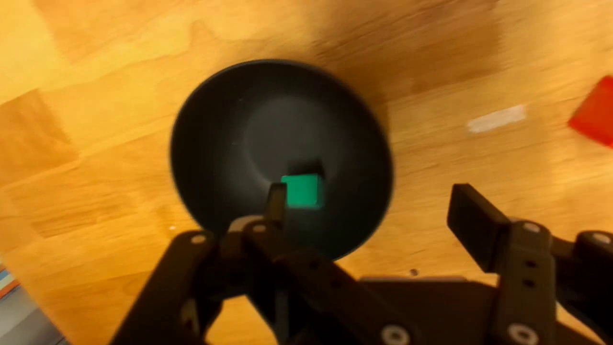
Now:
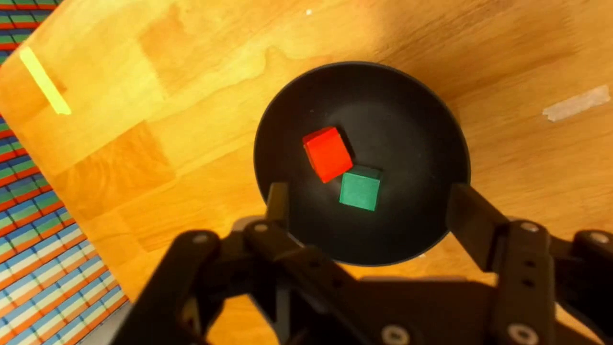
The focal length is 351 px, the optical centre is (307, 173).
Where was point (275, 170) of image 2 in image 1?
[199, 159]
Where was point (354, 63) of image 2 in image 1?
[290, 59]
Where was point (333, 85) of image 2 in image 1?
[266, 76]
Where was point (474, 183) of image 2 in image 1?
[400, 185]
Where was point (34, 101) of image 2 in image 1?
out of view
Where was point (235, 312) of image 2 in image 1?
hidden
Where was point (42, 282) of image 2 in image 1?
out of view
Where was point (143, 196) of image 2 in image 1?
[38, 176]
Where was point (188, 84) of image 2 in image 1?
[94, 51]
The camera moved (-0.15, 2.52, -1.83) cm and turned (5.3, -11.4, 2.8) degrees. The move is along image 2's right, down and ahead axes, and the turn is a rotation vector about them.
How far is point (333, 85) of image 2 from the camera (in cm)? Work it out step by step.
Same point in image 1: (266, 76)
Lens distortion: small
Without the rotation = (266, 76) rotated by (-5.3, 11.4, -2.8) degrees = (332, 111)
Disparity in y = 111 - 85 = 26 px
Pixels from centre = 111 - 173 = -62 px
Depth = (focal length * move down - pixels from centre * move ahead) / disparity = (351 * 2.52 - (-62) * (-1.83)) / 26 = (884.52 - 113.46) / 26 = 771.06 / 26 = 29.7 cm
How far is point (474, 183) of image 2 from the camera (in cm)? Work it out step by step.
Same point in image 1: (400, 185)
Lens distortion: small
Without the rotation = (400, 185) rotated by (-5.3, 11.4, -2.8) degrees = (482, 213)
Disparity in y = 213 - 183 = 30 px
Pixels from centre = 213 - 173 = 40 px
Depth = (focal length * move down - pixels from centre * move ahead) / disparity = (351 * 2.52 - 40 * (-1.83)) / 30 = (884.52 - (-73.2)) / 30 = 957.72 / 30 = 31.9 cm
